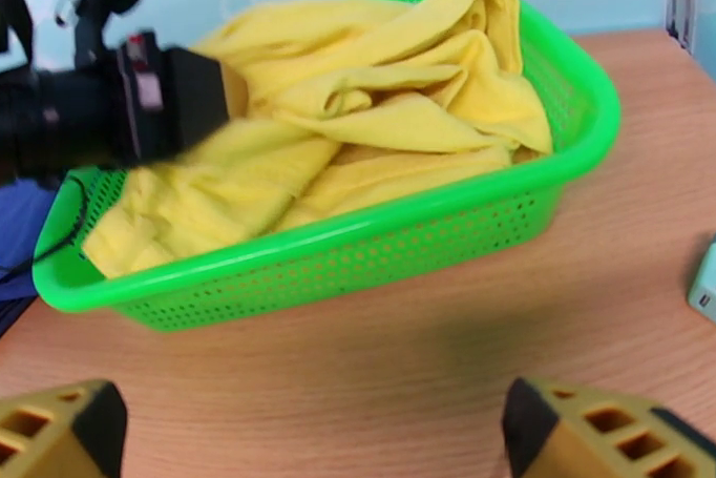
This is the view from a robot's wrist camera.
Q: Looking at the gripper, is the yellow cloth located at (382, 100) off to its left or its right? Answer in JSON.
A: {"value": "right"}
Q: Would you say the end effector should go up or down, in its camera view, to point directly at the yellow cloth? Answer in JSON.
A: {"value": "up"}
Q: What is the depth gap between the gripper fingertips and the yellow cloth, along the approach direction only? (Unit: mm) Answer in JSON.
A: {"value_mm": 207}
